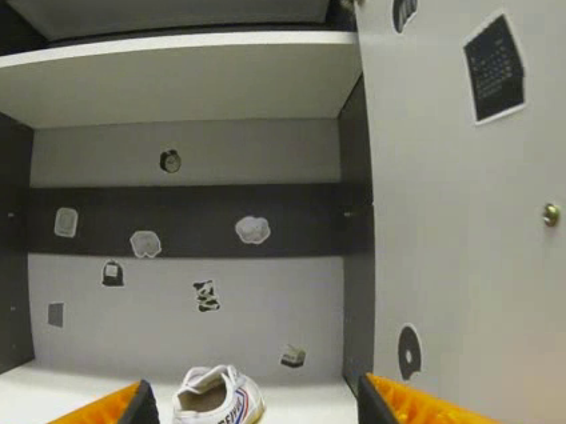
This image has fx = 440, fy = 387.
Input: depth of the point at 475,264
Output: approximately 0.169 meters
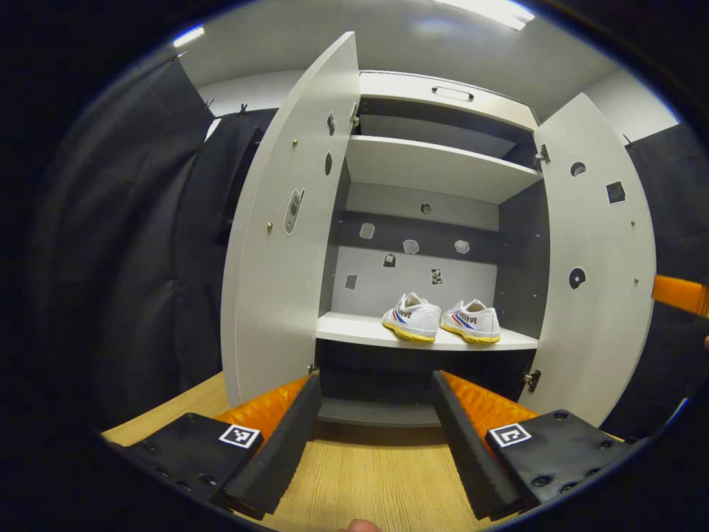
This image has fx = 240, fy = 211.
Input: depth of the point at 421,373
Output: approximately 0.640 meters
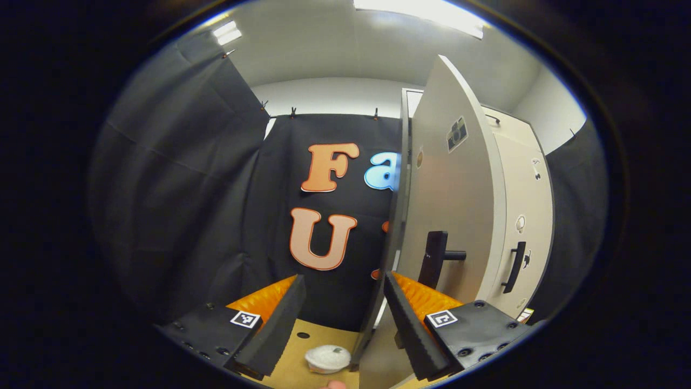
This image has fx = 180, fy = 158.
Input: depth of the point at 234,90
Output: approximately 0.561 meters
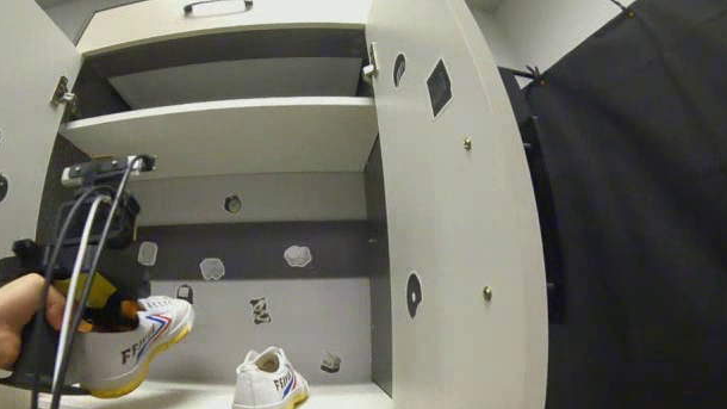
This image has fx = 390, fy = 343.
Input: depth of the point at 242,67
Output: approximately 0.640 meters
